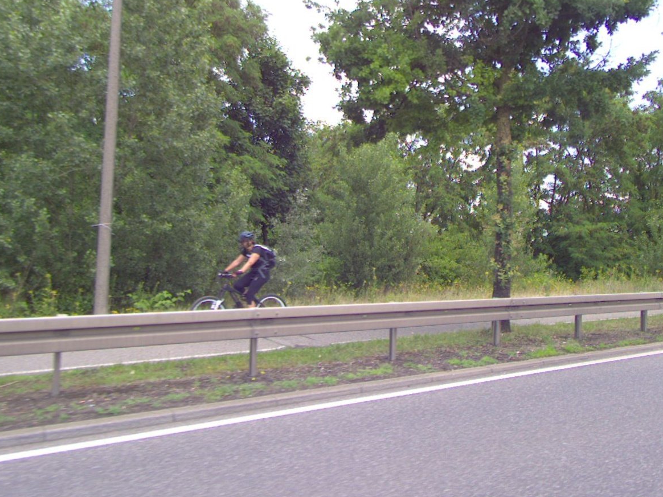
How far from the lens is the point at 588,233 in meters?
30.6

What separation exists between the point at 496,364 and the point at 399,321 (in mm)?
1371

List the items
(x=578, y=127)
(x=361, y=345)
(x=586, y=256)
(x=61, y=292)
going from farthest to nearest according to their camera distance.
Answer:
(x=586, y=256)
(x=61, y=292)
(x=578, y=127)
(x=361, y=345)

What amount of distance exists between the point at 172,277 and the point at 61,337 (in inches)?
317

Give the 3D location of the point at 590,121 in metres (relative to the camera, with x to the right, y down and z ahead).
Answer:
(4.33, -2.04, 9.41)

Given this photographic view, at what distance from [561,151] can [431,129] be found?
24723mm

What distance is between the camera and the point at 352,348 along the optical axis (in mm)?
7831

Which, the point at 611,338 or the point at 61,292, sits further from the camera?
the point at 61,292

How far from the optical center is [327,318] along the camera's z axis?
6421 millimetres

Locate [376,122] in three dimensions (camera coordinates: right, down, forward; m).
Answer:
(0.87, -2.37, 11.02)

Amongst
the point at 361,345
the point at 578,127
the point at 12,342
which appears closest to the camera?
the point at 12,342

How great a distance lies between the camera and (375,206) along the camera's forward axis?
57.5 feet

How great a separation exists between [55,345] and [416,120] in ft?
25.9

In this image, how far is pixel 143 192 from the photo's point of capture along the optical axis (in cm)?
1125

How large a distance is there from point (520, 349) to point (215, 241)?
354 inches

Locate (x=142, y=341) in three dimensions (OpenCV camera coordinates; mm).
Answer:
(-1777, 838, 5253)

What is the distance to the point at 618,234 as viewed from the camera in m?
31.8

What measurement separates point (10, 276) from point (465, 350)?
886 cm

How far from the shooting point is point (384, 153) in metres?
18.1

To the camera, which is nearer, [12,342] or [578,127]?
[12,342]

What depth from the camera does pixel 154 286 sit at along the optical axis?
1315cm

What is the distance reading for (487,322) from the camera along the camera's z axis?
378 inches

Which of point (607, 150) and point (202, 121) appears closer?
point (202, 121)
